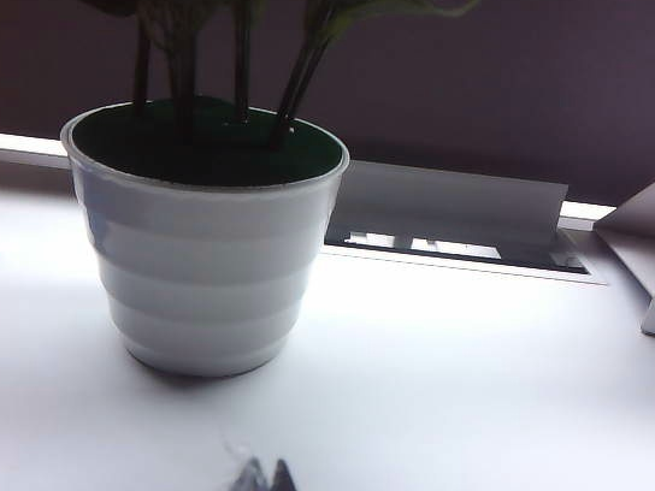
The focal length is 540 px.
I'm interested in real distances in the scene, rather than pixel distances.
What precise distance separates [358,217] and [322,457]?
13.08 inches

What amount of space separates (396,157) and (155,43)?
36.9 centimetres

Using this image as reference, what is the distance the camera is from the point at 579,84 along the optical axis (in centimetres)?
57.3

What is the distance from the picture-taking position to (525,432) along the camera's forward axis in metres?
0.33

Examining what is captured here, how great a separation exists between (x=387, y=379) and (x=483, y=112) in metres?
0.35

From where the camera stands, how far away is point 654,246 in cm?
58.5

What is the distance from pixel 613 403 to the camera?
365 mm

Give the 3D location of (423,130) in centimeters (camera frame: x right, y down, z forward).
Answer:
(10.4, -12.5, 60.0)

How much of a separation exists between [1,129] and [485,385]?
0.58m

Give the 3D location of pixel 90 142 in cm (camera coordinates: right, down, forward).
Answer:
(-13.6, -5.9, 31.5)

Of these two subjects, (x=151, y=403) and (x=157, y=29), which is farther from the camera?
(x=151, y=403)

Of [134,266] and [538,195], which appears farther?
[538,195]

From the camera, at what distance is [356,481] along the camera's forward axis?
0.28m

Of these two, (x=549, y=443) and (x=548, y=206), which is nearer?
(x=549, y=443)

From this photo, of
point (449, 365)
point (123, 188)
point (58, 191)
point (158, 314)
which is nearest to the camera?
point (123, 188)

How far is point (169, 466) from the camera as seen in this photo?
27.7cm

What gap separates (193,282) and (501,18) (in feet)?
1.40

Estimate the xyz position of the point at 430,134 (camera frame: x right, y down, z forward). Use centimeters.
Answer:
(11.2, -12.1, 60.1)

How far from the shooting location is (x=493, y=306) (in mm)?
457

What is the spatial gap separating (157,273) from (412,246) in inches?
12.06

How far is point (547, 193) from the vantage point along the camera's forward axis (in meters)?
0.59

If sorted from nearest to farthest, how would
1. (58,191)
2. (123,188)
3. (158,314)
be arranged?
(123,188)
(158,314)
(58,191)

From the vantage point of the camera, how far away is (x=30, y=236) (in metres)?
0.47
